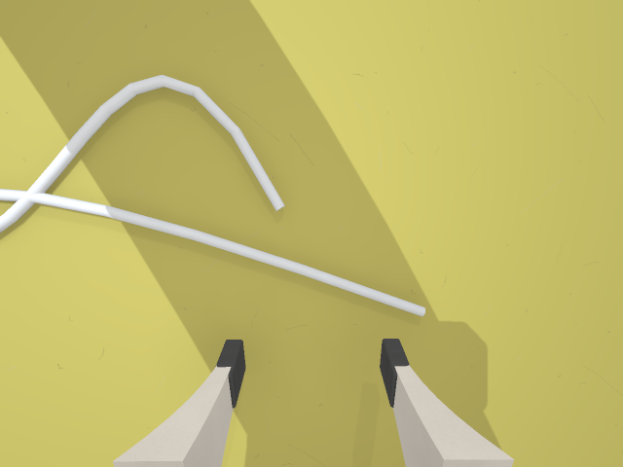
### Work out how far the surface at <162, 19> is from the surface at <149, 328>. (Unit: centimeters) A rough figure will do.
about 15 cm

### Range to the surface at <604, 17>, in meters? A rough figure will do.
about 0.18 m

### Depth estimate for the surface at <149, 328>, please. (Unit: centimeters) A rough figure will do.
about 15 cm

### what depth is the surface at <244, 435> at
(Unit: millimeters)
about 154 mm

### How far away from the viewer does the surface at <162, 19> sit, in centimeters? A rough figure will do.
about 15 cm

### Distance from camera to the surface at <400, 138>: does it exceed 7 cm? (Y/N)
Y

